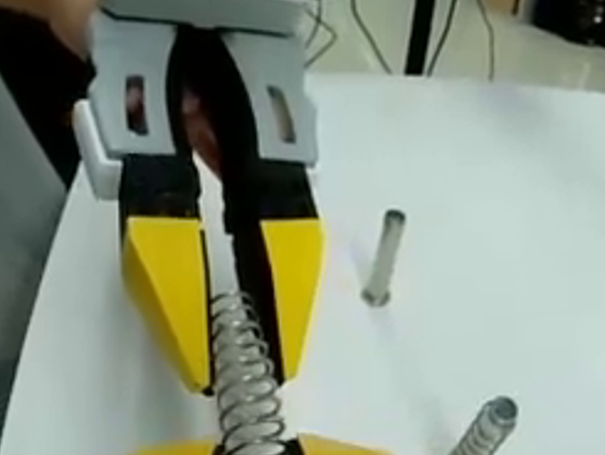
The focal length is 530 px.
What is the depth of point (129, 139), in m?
0.158
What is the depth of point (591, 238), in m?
0.345
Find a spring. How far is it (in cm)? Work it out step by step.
Location: (243, 364)
Opposite edges: (212, 387), (276, 379)
Span in the image = sqrt((276 - 212)**2 + (387 - 379)**2) = 64 px
Physical span ~ 1.7 cm
Depth = focal length * physical span / span in the image = 530 * 1.7 / 64 = 14.1 cm
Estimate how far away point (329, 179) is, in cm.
40.0
